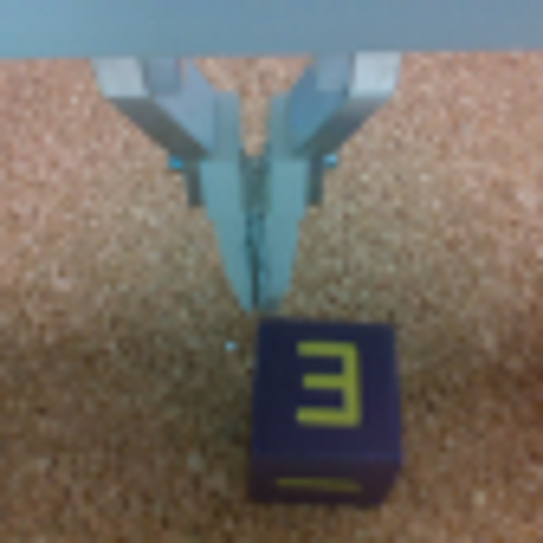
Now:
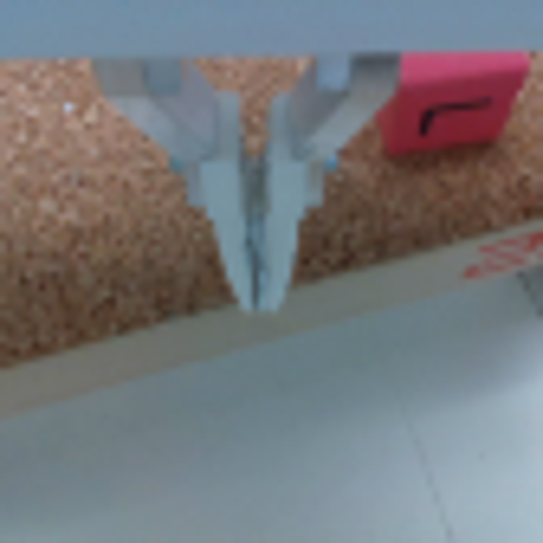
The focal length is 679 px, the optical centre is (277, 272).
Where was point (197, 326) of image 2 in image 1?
out of view
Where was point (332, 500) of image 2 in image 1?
out of view
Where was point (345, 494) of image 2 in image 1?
out of view
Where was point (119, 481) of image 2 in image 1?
out of view
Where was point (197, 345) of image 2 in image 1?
out of view
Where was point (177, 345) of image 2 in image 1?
out of view
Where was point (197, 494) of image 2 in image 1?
out of view
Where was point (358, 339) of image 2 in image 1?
out of view
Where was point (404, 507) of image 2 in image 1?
out of view
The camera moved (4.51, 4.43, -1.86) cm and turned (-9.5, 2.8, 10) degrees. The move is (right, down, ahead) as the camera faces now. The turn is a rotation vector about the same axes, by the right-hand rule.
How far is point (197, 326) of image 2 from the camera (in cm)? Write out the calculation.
In image 1: out of view, so can't triangulate
Depth by eye ≈ 20.1 cm
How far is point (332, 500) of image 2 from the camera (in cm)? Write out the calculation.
In image 1: out of view, so can't triangulate
Depth by eye ≈ 27.7 cm
